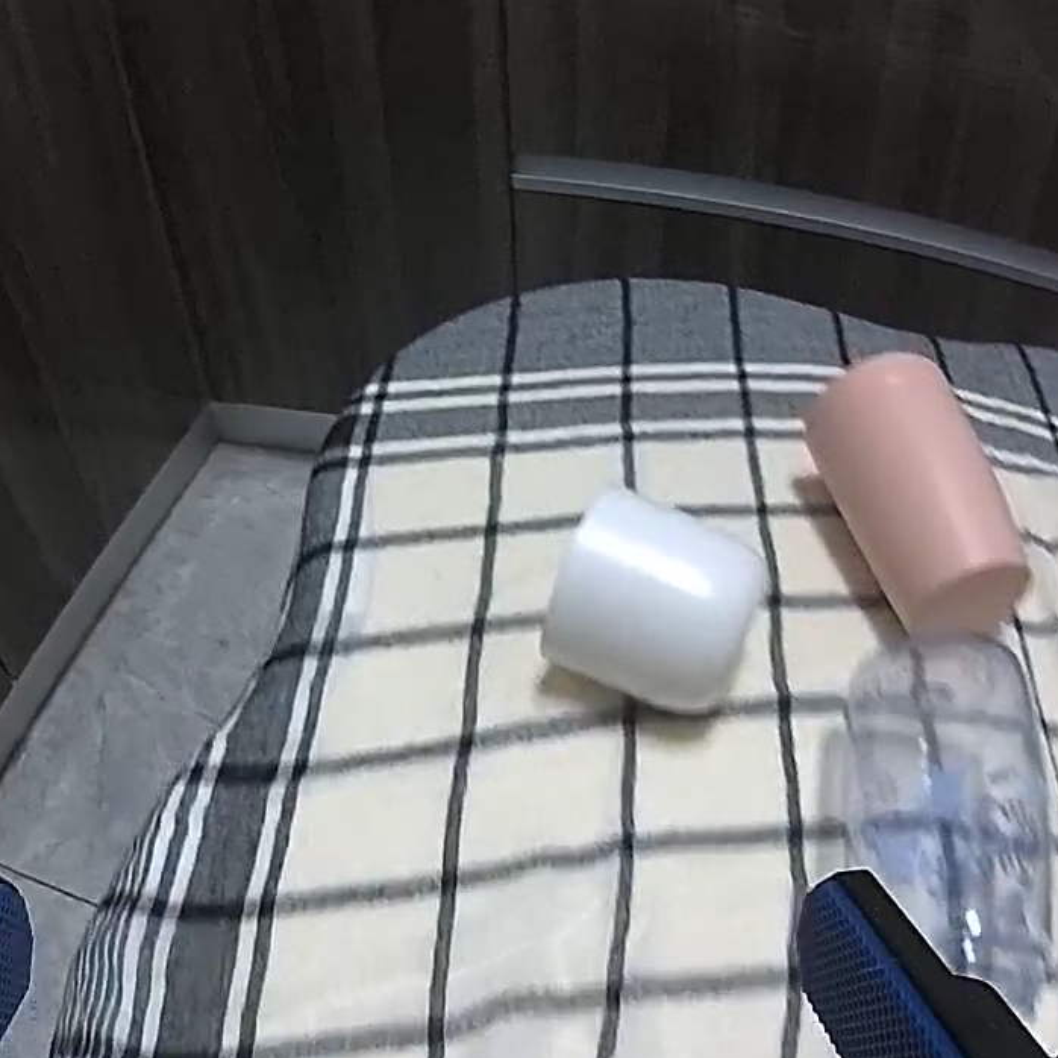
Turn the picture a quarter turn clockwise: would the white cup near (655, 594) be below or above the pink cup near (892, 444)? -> above
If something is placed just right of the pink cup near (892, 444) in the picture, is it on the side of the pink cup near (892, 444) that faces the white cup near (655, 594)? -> no
